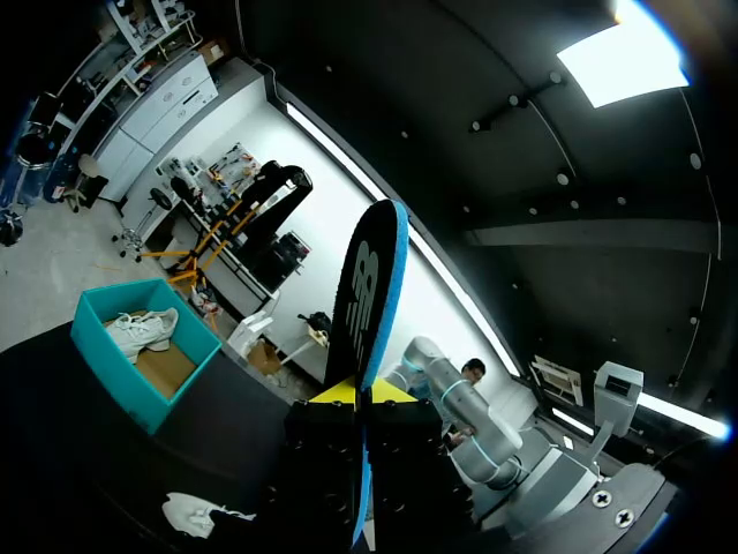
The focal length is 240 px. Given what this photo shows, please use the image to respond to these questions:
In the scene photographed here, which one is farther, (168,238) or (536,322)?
(536,322)

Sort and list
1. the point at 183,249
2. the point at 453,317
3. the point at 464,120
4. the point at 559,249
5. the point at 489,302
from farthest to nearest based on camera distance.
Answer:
the point at 453,317, the point at 489,302, the point at 183,249, the point at 559,249, the point at 464,120

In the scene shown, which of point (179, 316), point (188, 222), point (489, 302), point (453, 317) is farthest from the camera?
point (453, 317)

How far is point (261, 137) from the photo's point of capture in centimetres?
280.8

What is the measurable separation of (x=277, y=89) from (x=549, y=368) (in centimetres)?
566.4

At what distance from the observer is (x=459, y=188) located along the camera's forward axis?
2850 millimetres

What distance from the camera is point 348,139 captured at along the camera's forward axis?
271.8 cm

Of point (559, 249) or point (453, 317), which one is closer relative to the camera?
point (559, 249)

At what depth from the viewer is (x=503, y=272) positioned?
3393 millimetres

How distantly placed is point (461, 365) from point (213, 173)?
489.5 cm

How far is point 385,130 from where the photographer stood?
110.05 inches

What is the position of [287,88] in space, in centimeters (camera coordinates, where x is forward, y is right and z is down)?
(242.4, -108.9, -267.3)

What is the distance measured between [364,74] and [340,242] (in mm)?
2326

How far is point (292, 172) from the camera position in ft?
6.673

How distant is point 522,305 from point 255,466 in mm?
4251

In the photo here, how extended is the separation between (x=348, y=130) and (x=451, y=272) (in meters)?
2.338

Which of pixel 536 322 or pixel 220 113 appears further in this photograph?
pixel 536 322

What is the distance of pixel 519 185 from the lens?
1.987 m

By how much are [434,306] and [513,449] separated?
3.291m

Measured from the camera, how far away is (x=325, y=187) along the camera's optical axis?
3105 mm

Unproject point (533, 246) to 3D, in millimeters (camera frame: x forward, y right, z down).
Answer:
(2517, 2080, -458)

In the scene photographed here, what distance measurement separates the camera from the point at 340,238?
3188 millimetres

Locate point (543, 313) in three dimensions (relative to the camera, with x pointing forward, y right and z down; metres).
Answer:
(3.137, 2.823, 0.484)
